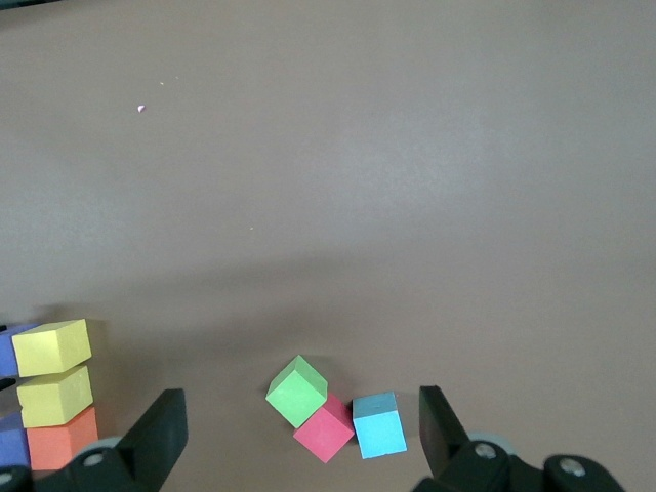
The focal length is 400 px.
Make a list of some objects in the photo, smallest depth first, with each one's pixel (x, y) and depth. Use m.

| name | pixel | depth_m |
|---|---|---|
| green cube | [298, 391] | 0.527 |
| pink cube | [331, 426] | 0.532 |
| light blue cube | [377, 424] | 0.533 |
| yellow cube | [54, 347] | 0.534 |
| yellow cube | [51, 400] | 0.541 |
| orange cube | [50, 447] | 0.553 |

